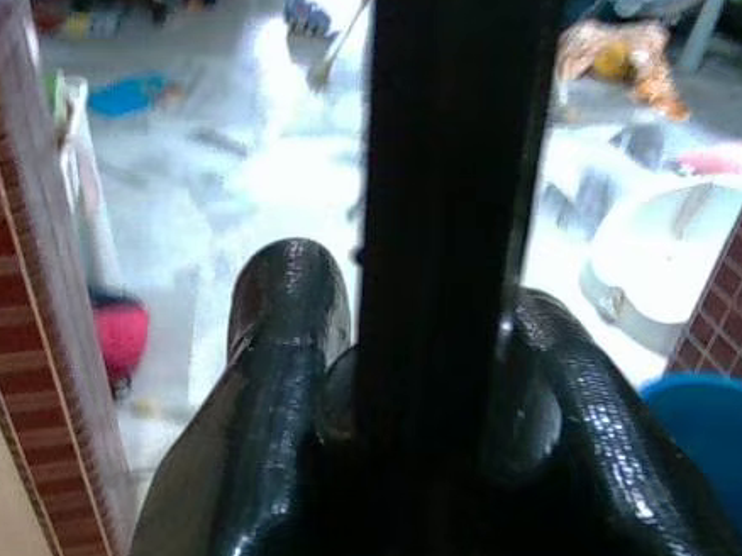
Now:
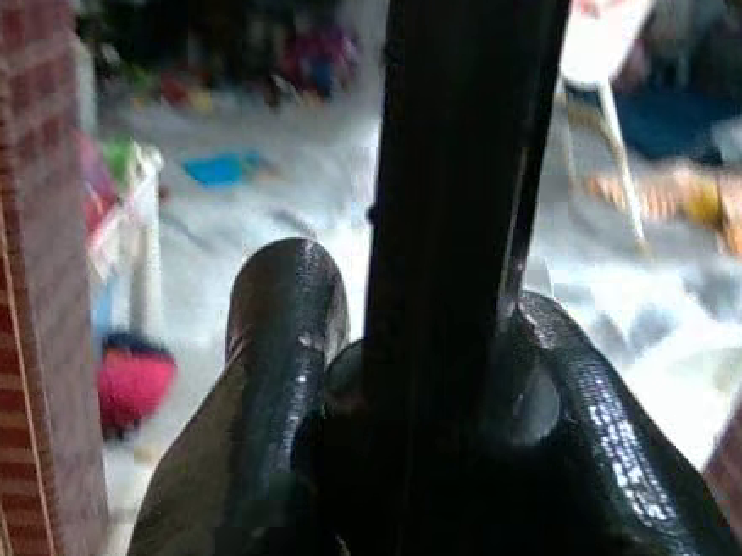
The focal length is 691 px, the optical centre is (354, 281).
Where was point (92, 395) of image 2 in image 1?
[99, 359]
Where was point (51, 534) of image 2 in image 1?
[98, 512]
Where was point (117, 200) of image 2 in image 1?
[60, 143]
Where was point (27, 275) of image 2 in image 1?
[37, 243]
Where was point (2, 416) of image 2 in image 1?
[27, 397]
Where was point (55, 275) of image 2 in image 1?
[55, 232]
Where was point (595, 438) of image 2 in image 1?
on the gripper
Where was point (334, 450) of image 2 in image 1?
on the gripper
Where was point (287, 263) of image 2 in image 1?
on the gripper
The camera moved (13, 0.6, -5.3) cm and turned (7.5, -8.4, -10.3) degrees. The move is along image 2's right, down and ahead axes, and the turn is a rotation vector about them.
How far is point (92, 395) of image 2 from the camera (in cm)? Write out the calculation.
Match in image 1: (99, 359)
Lens distortion: small
Without the rotation = (99, 359) rotated by (-7.5, 8.4, 10.3) degrees = (187, 409)
Shift in x = 187 - 92 = 95 px
Pixels from centre = 187 - 354 = -167 px
Depth = (focal length · move right - pixels from centre · move ahead) / shift = (691 · 13 - (-167) · (-5.3)) / 95 = (8983 - 885.1) / 95 = 8097.9 / 95 = 85.2 cm
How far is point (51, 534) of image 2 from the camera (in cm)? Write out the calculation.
Match in image 1: (98, 512)
Lens distortion: small
Without the rotation = (98, 512) rotated by (-7.5, 8.4, 10.3) degrees = (154, 562)
Shift in x = 154 - 51 = 103 px
Pixels from centre = 154 - 354 = -200 px
Depth = (focal length · move right - pixels from centre · move ahead) / shift = (691 · 13 - (-200) · (-5.3)) / 103 = (8983 - 1060) / 103 = 7923 / 103 = 76.9 cm
